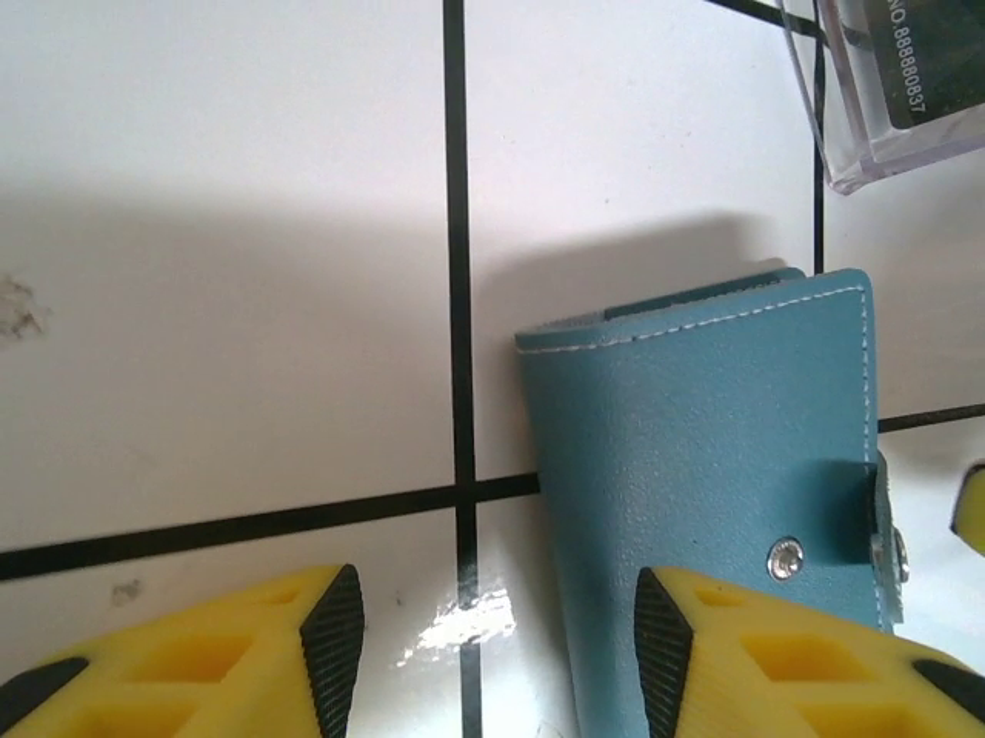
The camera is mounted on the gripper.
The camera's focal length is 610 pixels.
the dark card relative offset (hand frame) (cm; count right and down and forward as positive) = 9.9, -7.9, 9.0
